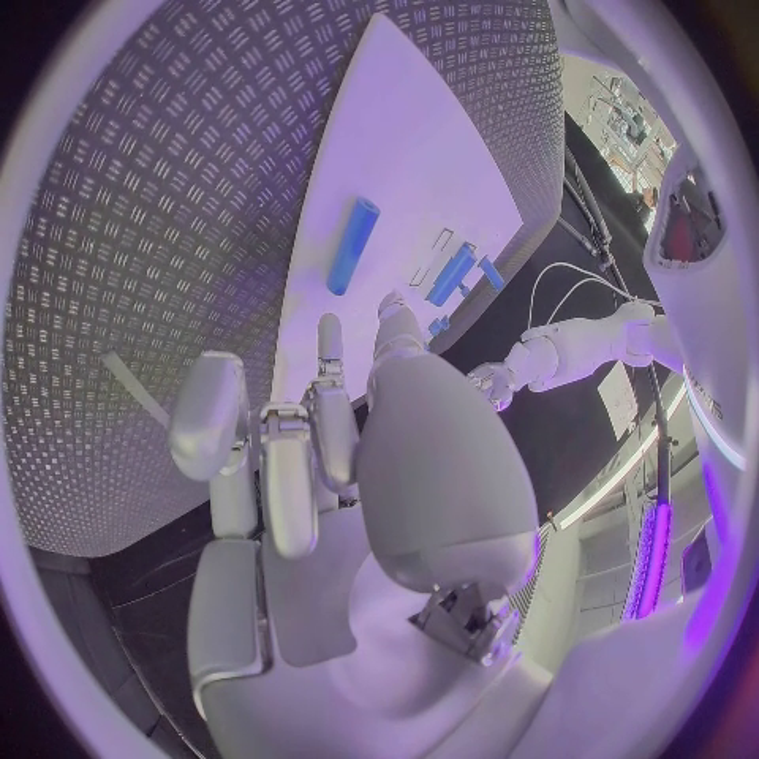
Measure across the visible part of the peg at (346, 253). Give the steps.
Real size: about 4.9 cm
Opposite edges: (330, 290), (369, 202)
Size in the image = sqrt((369 - 330)^2 + (290 - 202)^2) = 96 px
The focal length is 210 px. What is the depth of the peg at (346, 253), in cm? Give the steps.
Depth = focal length * real size / size in the image = 210 * 4.9 / 96 = 10.7 cm
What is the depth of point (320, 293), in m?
0.14
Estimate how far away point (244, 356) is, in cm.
14.3
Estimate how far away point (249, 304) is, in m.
0.12
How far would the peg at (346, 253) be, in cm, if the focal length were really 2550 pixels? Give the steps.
Depth = focal length * real size / size in the image = 2550 * 4.9 / 96 = 130.2 cm
